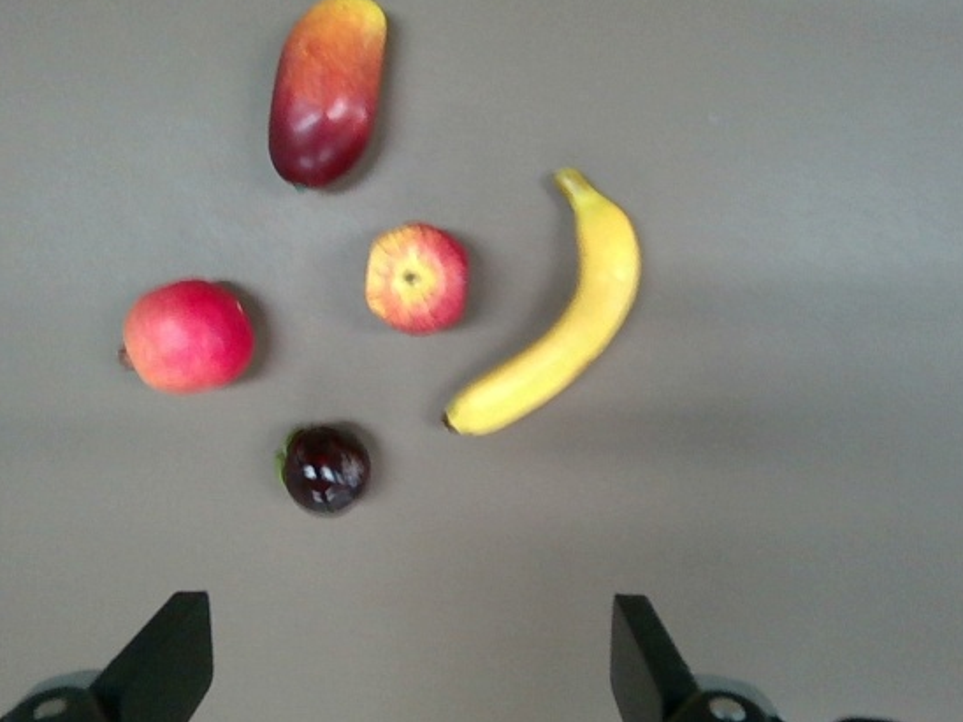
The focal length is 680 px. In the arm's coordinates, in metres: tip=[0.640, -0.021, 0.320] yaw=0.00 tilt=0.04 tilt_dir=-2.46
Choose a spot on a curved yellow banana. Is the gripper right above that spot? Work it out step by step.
Curved yellow banana: pixel (563, 322)
Going straight down, the gripper lands at: (454, 413)
Error right in the picture ≈ 0.073 m
Error up in the picture ≈ 0.060 m
Picture right, in the arm's axes = (cos(yaw), sin(yaw)) = (cos(0.00), sin(0.00)) = (1.000, 0.000)
Picture up, in the arm's axes = (-sin(yaw), cos(yaw)) = (0.000, 1.000)
Move = error right · picture right + error up · picture up = 0.073 · (1.000, 0.000) + 0.060 · (0.000, 1.000) = (0.073, 0.060) m
New position = tip + move = (0.640, -0.021) + (0.073, 0.060) = (0.713, 0.039) m
Length of the move = √(0.073² + 0.060²) = 0.094 m
Lined up (within 0.02 m)? 0.094 ≥ 0.02, so no
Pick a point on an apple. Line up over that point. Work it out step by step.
Apple: pixel (415, 278)
Going straight down, the gripper lands at: (454, 413)
Error right in the picture ≈ -0.020 m
Error up in the picture ≈ 0.090 m
Picture right, in the arm's axes = (cos(yaw), sin(yaw)) = (cos(0.00), sin(0.00)) = (1.000, 0.000)
Picture up, in the arm's axes = (-sin(yaw), cos(yaw)) = (0.000, 1.000)
Move = error right · picture right + error up · picture up = -0.020 · (1.000, 0.000) + 0.090 · (0.000, 1.000) = (-0.020, 0.090) m
New position = tip + move = (0.640, -0.021) + (-0.020, 0.090) = (0.620, 0.069) m
Length of the move = √((-0.020)² + 0.090²) = 0.092 m
Already lined up (within 0.02 m)? 0.092 ≥ 0.02, so no
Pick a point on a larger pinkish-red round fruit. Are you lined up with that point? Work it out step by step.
Larger pinkish-red round fruit: pixel (188, 336)
Going straight down, the gripper lands at: (454, 413)
Error right in the picture ≈ -0.162 m
Error up in the picture ≈ 0.058 m
Picture right, in the arm's axes = (cos(yaw), sin(yaw)) = (cos(0.00), sin(0.00)) = (1.000, 0.000)
Picture up, in the arm's axes = (-sin(yaw), cos(yaw)) = (0.000, 1.000)
Move = error right · picture right + error up · picture up = -0.162 · (1.000, 0.000) + 0.058 · (0.000, 1.000) = (-0.162, 0.058) m
New position = tip + move = (0.640, -0.021) + (-0.162, 0.058) = (0.478, 0.037) m
Length of the move = √((-0.162)² + 0.058²) = 0.172 m
Lined up (within 0.02 m)? 0.172 ≥ 0.02, so no
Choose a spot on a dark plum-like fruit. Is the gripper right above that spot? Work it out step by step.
Dark plum-like fruit: pixel (325, 468)
Going straight down, the gripper lands at: (454, 413)
Error right in the picture ≈ -0.084 m
Error up in the picture ≈ -0.031 m
Picture right, in the arm's axes = (cos(yaw), sin(yaw)) = (cos(0.00), sin(0.00)) = (1.000, 0.000)
Picture up, in the arm's axes = (-sin(yaw), cos(yaw)) = (0.000, 1.000)
Move = error right · picture right + error up · picture up = -0.084 · (1.000, 0.000) + (-0.031) · (0.000, 1.000) = (-0.084, -0.031) m
New position = tip + move = (0.640, -0.021) + (-0.084, -0.031) = (0.556, -0.052) m
Length of the move = √((-0.084)² + (-0.031)²) = 0.090 m
Lined up (within 0.02 m)? 0.090 ≥ 0.02, so no
